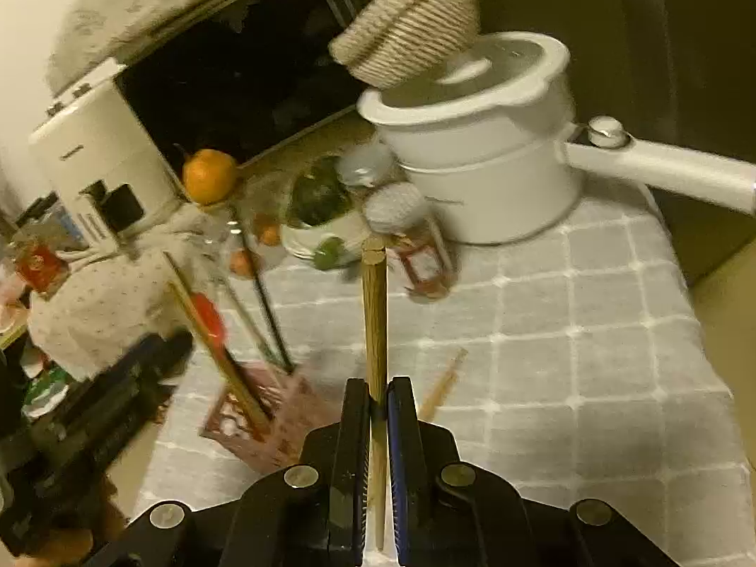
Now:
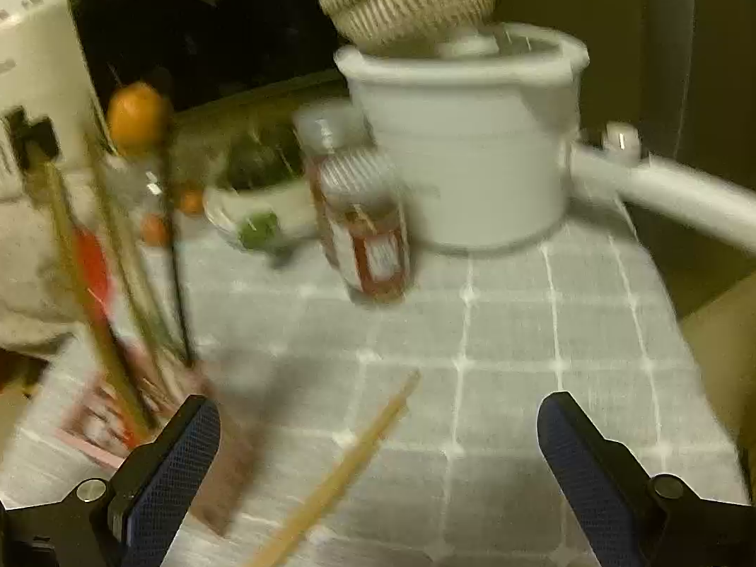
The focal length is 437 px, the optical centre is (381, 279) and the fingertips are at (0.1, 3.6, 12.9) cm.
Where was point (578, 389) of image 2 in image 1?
[589, 349]
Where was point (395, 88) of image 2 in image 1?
[409, 128]
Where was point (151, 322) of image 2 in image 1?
[255, 341]
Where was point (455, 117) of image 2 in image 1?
[459, 145]
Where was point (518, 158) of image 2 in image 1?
[519, 165]
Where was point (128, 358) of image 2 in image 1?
[244, 372]
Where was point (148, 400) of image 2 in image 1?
[264, 400]
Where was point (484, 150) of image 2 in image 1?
[491, 166]
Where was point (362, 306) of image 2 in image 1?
[418, 302]
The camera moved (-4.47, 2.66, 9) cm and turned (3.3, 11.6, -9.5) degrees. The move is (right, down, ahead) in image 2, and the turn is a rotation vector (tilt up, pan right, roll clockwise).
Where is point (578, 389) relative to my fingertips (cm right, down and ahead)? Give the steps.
Same point in image 1: (589, 349)
Lens distortion: significant, but it mostly cancels in the depth
With the camera's turn undone = (589, 349) rotated by (-3.3, -11.6, 9.5) degrees = (476, 394)
Disparity in x = 476 - 578 = -102 px
Pixels from centre = 476 - 381 = 95 px
Depth = (focal length * move right - pixels from centre * move ahead) / disparity = (437 * (-4.47) - 95 * 9) / (-102) = (-1953.39 - 855) / (-102) = -2808.39 / (-102) = 27.5 cm
Right of the camera: about 13.8 cm
Down from the camera: about 7.7 cm
Offset = (right, down, depth) - fingertips = (13.8, 7.7, 27.5) - (0.1, 3.6, 12.9) = (13.7, 4.1, 14.6) cm
Between the fingers? no
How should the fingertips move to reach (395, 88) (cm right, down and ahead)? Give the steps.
Same point in image 1: (409, 128)
Lens distortion: too large to triangulate
Depth by eye: about 30.9 cm
Right of the camera: about 1.1 cm
Down from the camera: about -14.5 cm
Offset = (right, down, depth) - fingertips = (1.1, -14.5, 30.9) - (0.1, 3.6, 12.9) = (1.0, -18.1, 18.0) cm
Between the fingers? no
